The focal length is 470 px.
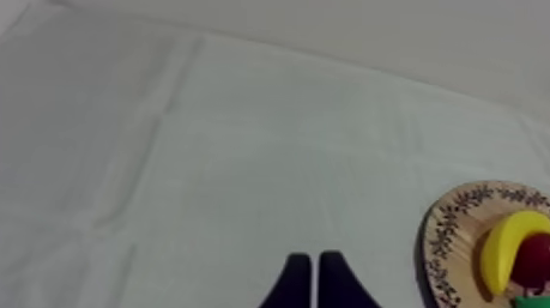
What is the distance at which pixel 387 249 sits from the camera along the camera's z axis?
0.396m

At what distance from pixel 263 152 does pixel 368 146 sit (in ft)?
0.425

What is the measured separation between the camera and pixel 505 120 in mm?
667

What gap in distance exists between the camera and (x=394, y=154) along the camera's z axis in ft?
1.710

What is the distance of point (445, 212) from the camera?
1.437ft

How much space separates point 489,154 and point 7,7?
0.686 metres

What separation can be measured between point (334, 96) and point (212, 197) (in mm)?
260

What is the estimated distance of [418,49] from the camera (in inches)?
26.56

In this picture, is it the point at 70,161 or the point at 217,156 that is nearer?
the point at 70,161

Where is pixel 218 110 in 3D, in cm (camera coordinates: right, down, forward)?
(-6.2, -4.8, 51.1)

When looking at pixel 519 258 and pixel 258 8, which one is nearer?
pixel 519 258

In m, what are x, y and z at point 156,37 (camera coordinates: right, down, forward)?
(-0.166, -0.161, 0.616)

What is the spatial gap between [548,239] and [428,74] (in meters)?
0.375

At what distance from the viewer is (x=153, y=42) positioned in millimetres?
603

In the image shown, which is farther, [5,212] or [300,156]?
[300,156]

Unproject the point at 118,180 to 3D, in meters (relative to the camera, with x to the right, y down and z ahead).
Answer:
(-0.137, 0.023, 0.390)

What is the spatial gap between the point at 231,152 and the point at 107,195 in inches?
5.38

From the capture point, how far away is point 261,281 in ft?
1.105

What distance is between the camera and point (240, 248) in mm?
360

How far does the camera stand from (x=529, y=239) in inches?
15.16

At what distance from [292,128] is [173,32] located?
25.1 centimetres

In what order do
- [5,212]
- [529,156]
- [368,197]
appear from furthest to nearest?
[529,156] > [368,197] > [5,212]

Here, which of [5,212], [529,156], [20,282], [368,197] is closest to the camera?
[20,282]
